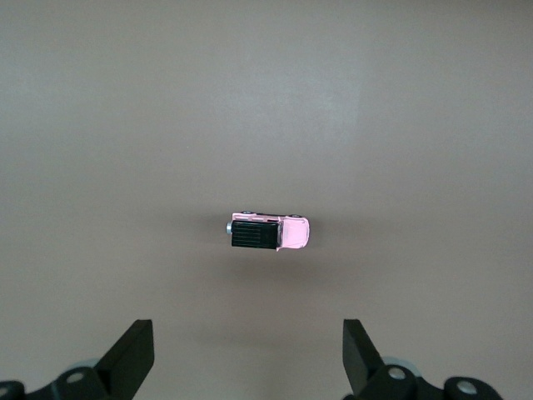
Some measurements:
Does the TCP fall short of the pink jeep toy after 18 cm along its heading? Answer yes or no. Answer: yes
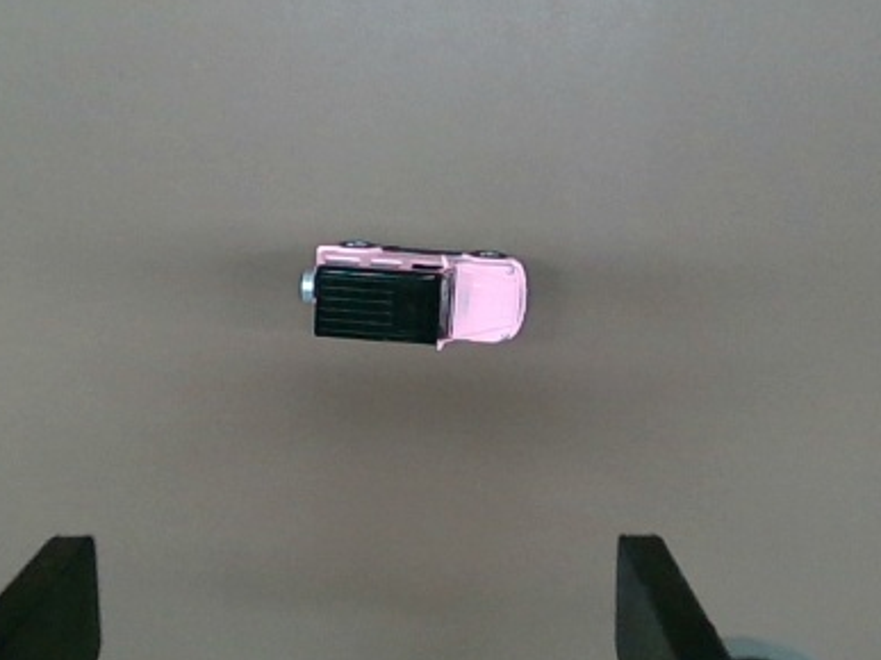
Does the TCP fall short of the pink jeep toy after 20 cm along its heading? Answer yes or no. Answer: yes
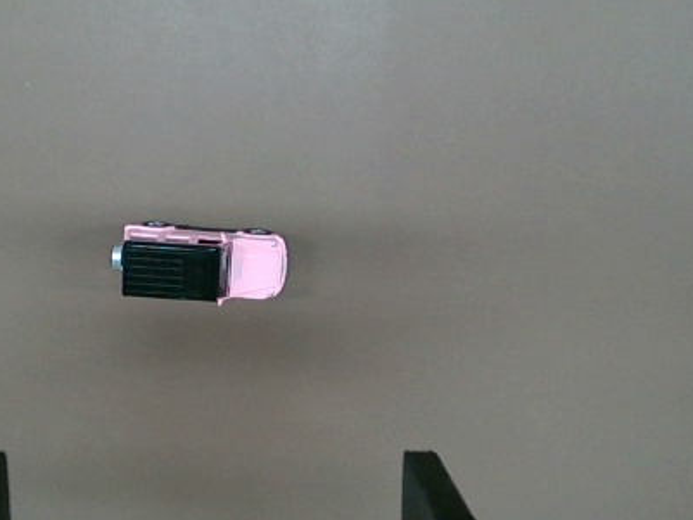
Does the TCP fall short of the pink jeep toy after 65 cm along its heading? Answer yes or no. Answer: no
